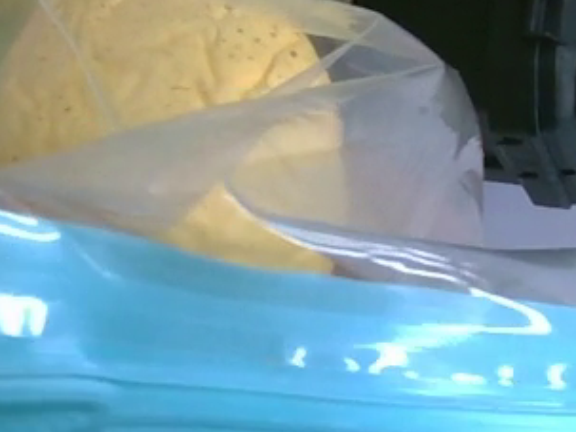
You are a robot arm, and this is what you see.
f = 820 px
<question>What's the length of the vector from the yellow fruit at column 147, row 52 to the spot at column 341, row 387?
A: 5.5 in B: 3.7 in</question>
<answer>B</answer>
<question>Work out how far the spot at column 394, row 427 is from the spot at column 295, row 305. Report lengths in inches.</question>
<answer>0.8 in</answer>
<question>What's the camera's distance to the yellow fruit at column 147, row 52?
A: 13.1 in B: 25.9 in C: 6.7 in D: 51.1 in</question>
<answer>C</answer>
<question>Quick one: the spot at column 67, row 58 nearer the lens than the spot at column 394, row 427?
A: Yes B: No</question>
<answer>B</answer>
<question>How far off is the spot at column 67, row 58 from the spot at column 487, row 410?
A: 1.1 in B: 4.3 in C: 2.1 in</question>
<answer>B</answer>
